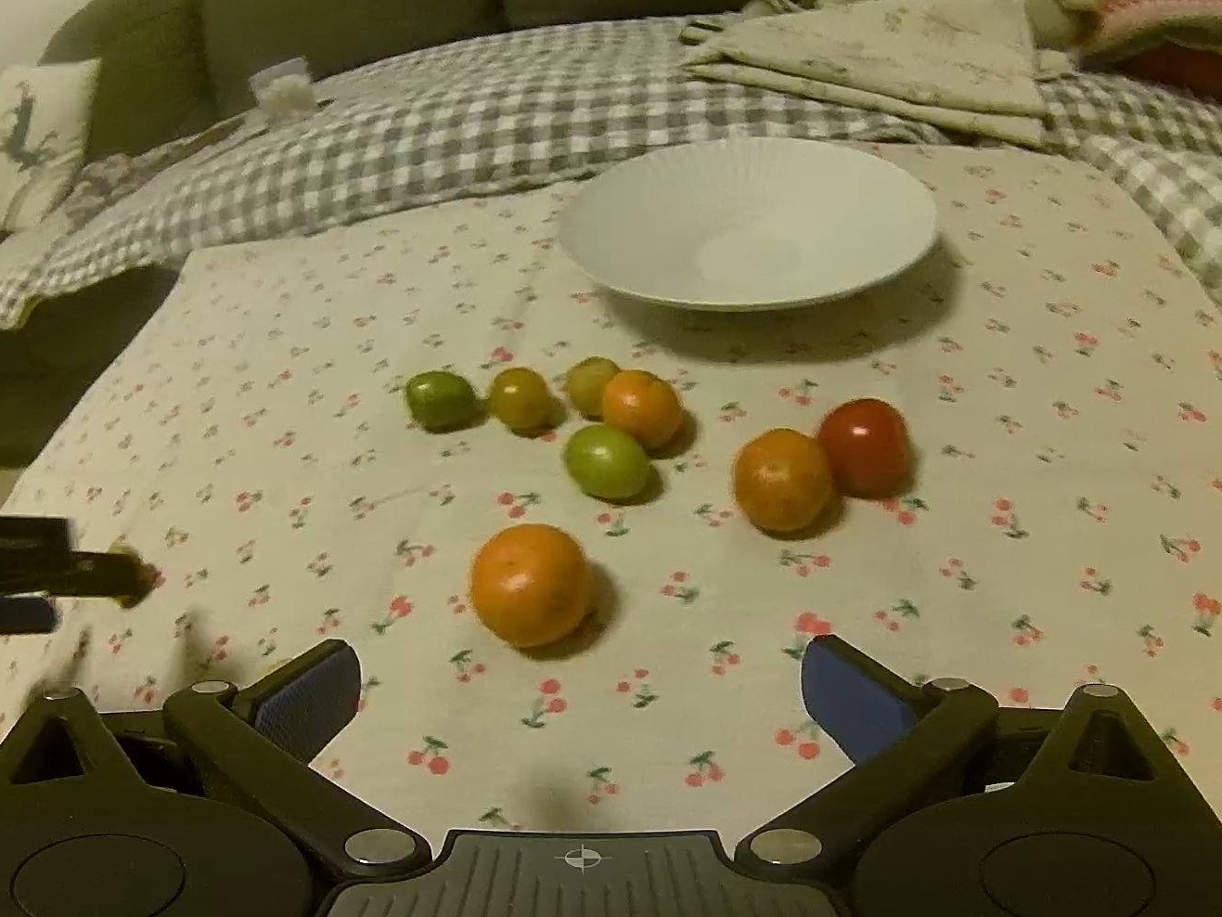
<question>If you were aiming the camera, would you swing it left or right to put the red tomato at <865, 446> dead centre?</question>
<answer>Right</answer>
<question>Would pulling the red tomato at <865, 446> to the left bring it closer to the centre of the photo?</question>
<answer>Yes</answer>
